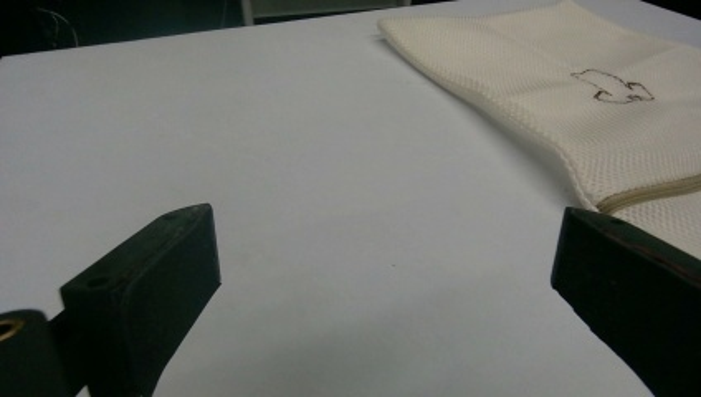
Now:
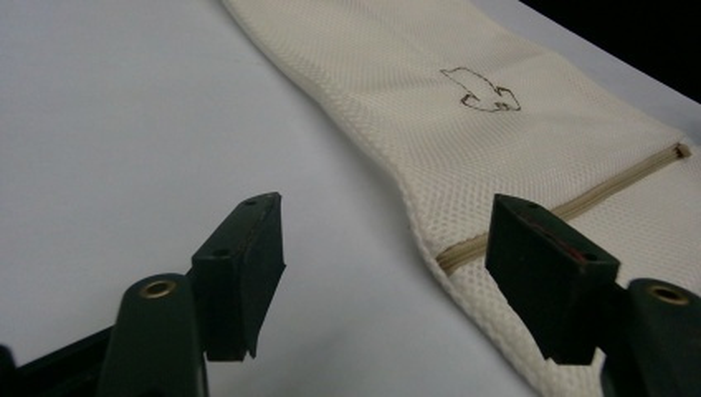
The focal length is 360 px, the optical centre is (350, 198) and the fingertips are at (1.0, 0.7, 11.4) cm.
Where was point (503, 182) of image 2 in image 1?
[648, 153]
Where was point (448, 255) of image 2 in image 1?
[607, 203]
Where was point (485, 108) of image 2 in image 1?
[618, 101]
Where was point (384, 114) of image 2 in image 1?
[535, 110]
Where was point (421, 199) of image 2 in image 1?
[580, 164]
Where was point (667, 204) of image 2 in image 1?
out of view
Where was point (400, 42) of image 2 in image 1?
[530, 54]
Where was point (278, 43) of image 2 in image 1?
[438, 67]
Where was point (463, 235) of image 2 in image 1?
[618, 189]
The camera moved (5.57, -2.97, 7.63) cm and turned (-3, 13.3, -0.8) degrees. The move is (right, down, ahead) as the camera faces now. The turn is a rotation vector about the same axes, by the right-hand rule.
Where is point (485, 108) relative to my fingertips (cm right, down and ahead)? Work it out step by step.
In image 1: (618, 101)
Lens distortion: small, but the shift is too small to rely on once the turn is undone
Depth by eye ≈ 28.4 cm
Right of the camera = (x - centre x) * depth / focal length = (485 - 350) * 28.4 / 360 = 10.7 cm
Down from the camera = (y - centre y) * depth / focal length = (108 - 198) * 28.4 / 360 = -7.1 cm
From the fingertips = (right, down, depth) - fingertips = (10.7, -7.1, 28.4) - (1.0, 0.7, 11.4) = (9.7, -7.8, 17.0) cm
Between the fingers? no
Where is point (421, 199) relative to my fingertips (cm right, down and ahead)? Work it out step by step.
In image 1: (580, 164)
Lens distortion: small
Corrected for the turn = (580, 164) rotated by (3, -13.3, 0.8) degrees = (477, 152)
Disparity in x = 477 - 421 = 56 px
Pixels from centre = 477 - 350 = 127 px
Depth = (focal length * move right - pixels from centre * move ahead) / disparity = (360 * 5.57 - 127 * 7.63) / 56 = (2005.2 - 969.01) / 56 = 1036.19 / 56 = 18.5 cm
Right of the camera = (x - centre x) * depth / focal length = (421 - 350) * 18.5 / 360 = 3.6 cm
Down from the camera = (y - centre y) * depth / focal length = (199 - 198) * 18.5 / 360 = 0.1 cm
From the fingertips = (right, down, depth) - fingertips = (3.6, 0.1, 18.5) - (1.0, 0.7, 11.4) = (2.6, -0.6, 7.1) cm
Between the fingers? no
